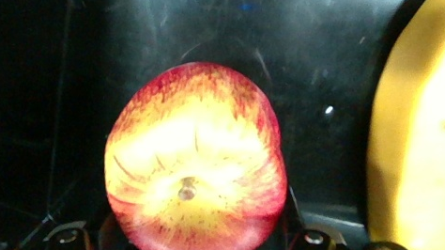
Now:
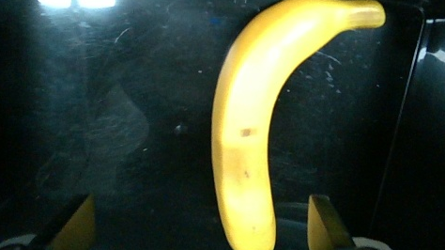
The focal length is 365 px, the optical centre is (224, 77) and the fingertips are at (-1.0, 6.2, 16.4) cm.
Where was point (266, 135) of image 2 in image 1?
out of view
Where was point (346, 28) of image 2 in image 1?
out of view
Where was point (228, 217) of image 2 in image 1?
[395, 235]
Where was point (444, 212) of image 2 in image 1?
out of view
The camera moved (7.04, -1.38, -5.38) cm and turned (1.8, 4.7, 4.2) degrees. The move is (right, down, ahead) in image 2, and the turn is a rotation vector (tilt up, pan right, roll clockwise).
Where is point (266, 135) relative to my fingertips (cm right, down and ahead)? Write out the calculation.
In image 1: out of view, so can't triangulate
Estimated depth ≈ 21.9 cm
Right of the camera = (x - centre x) × depth / focal length = (266 - 224) × 21.9 / 365 = 2.5 cm
Down from the camera = (y - centre y) × depth / focal length = (135 - 77) × 21.9 / 365 = 3.5 cm
From the fingertips = (right, down, depth) - fingertips = (2.5, 3.5, 21.9) - (-1.0, 6.2, 16.4) = (3.5, -2.7, 5.5) cm
Would the fingertips close on that exact spot? no
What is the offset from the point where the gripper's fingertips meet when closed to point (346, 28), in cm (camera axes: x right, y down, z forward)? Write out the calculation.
In image 1: out of view, so can't triangulate
Estimated depth ≈ 21.8 cm
Right of the camera = (x - centre x) × depth / focal length = (346 - 224) × 21.8 / 365 = 7.3 cm
Down from the camera = (y - centre y) × depth / focal length = (28 - 77) × 21.8 / 365 = -2.9 cm
From the fingertips = (right, down, depth) - fingertips = (7.3, -2.9, 21.8) - (-1.0, 6.2, 16.4) = (8.3, -9.1, 5.4) cm
Would the fingertips close on that exact spot? no
